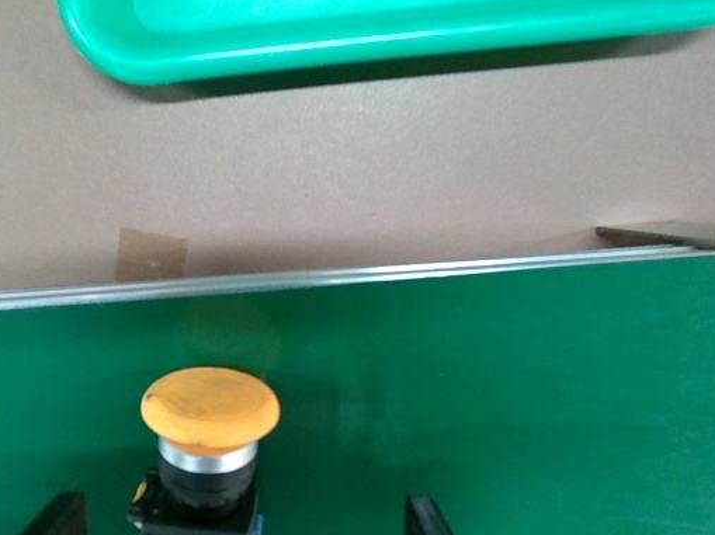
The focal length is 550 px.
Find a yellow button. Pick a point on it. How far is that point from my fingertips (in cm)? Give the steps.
Where the fingertips would meet: at (250, 510), depth ≈ 16.4 cm
Yellow button: at (208, 409), depth ≈ 15.1 cm
Forward = object depth - fingertip depth = 15.1 - 16.4 = -1.3 cm
Right of the fingertips ≈ -1.1 cm
Down from the fingertips ≈ -3.3 cm
Distance = √(forward² + right² + down²) = √((-1.3)² + (-1.1)² + (-3.3)²) = 3.7 cm
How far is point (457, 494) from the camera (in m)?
0.179
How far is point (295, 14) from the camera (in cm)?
20.9
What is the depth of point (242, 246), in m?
0.233
